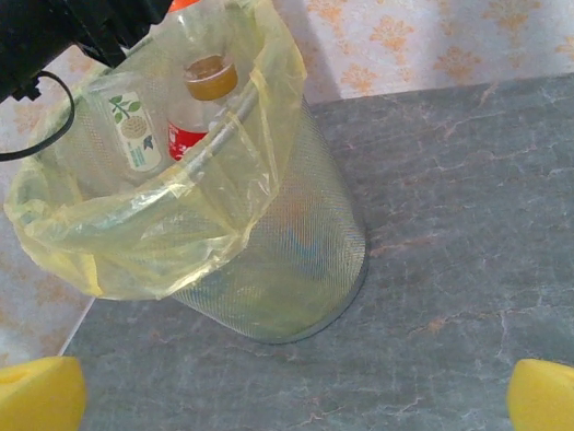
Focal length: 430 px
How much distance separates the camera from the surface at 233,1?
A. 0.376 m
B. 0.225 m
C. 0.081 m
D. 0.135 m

A

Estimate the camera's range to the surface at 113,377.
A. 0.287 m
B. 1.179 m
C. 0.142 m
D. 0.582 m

D

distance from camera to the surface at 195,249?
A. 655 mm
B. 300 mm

B

